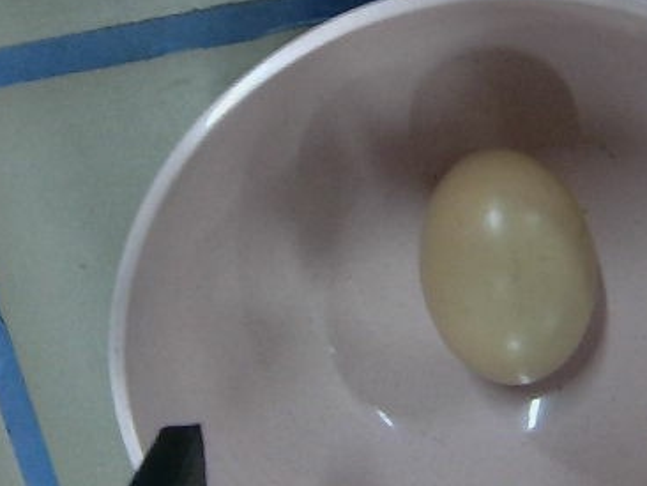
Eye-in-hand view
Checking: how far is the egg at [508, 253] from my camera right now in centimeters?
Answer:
18.5
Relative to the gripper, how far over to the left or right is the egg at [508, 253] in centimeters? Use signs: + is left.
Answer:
-1.5
